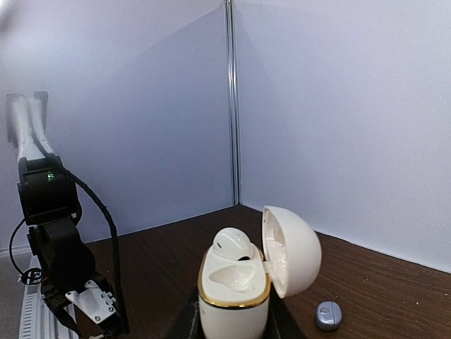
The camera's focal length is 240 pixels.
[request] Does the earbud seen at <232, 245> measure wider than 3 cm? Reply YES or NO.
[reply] NO
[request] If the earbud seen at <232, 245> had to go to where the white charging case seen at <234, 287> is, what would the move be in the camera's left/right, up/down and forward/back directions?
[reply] 0.0 cm to the right, 0.8 cm down, 1.9 cm back
